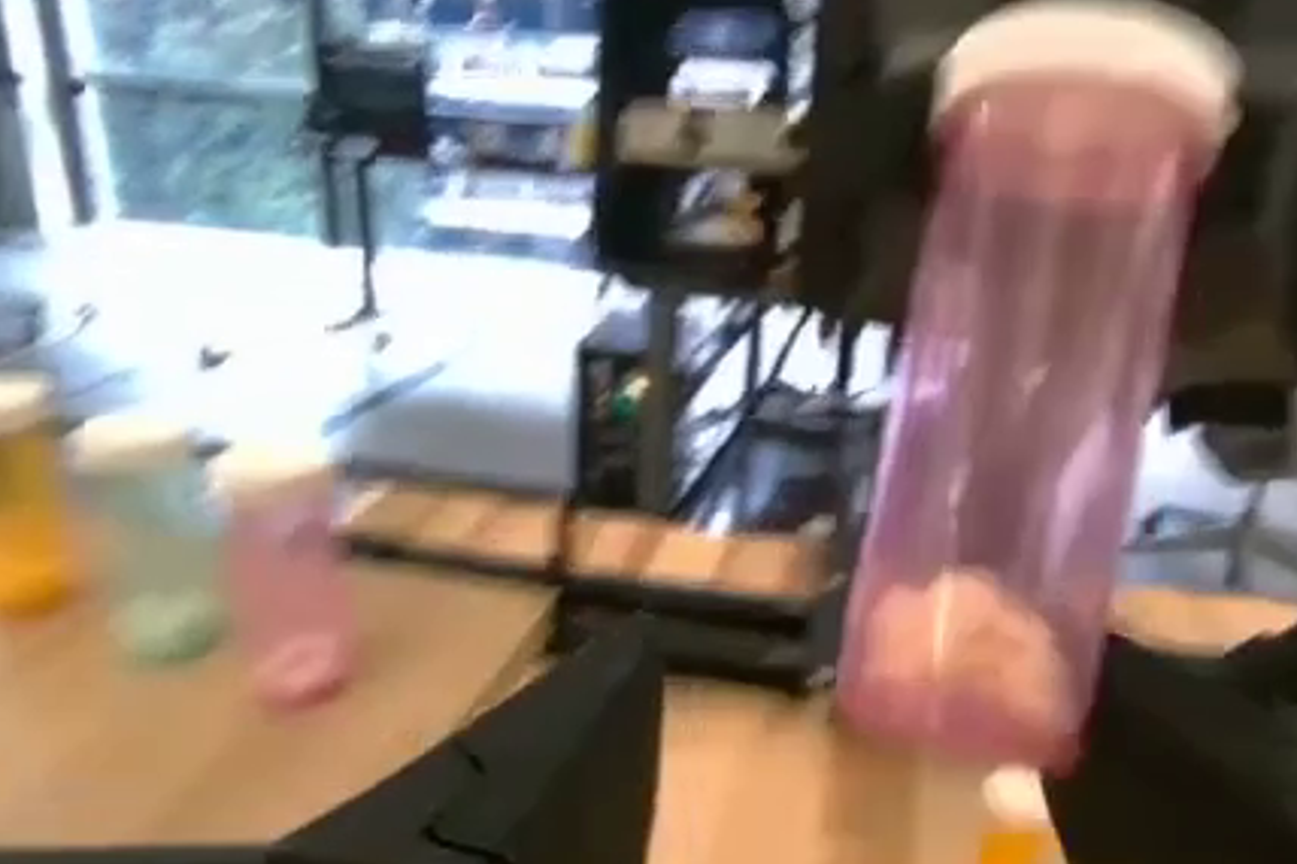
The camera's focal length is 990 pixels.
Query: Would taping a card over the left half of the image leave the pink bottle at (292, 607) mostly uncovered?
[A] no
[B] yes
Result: [A]
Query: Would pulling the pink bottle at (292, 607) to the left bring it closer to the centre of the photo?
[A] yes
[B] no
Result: [B]
